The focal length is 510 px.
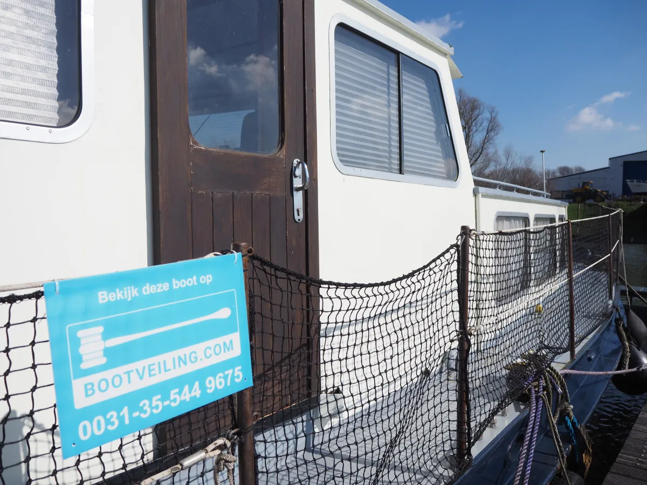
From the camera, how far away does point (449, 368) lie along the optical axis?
9.35 ft

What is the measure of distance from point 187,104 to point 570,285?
3.73 m

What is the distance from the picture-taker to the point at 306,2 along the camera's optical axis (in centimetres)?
283

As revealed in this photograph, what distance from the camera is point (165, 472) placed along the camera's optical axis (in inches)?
56.8

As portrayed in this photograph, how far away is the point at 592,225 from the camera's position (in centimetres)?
677

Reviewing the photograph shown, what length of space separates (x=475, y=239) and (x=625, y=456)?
10.8 feet

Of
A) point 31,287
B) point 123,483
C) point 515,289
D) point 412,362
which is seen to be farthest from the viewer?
point 515,289

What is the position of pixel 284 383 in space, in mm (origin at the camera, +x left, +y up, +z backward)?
(198, -724, -2631)

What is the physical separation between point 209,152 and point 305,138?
678mm

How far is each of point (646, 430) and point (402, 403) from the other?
357cm

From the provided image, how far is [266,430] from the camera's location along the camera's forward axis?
245cm

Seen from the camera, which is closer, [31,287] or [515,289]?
[31,287]

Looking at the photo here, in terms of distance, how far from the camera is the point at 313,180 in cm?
280

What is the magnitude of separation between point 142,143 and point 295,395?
1.50 metres

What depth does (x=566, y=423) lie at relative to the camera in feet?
12.7

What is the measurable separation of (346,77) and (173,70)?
139 cm

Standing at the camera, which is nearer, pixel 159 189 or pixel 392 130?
pixel 159 189

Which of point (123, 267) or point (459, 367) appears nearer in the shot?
point (123, 267)

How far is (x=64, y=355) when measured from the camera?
1188 mm

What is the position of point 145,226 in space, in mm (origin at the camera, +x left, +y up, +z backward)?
(704, 65, -2023)

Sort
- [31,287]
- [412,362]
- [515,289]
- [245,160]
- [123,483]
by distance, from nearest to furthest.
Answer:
[31,287] → [123,483] → [245,160] → [412,362] → [515,289]

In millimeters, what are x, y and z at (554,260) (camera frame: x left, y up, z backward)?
(-2354, -184, -5219)

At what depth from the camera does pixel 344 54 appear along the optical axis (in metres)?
3.22
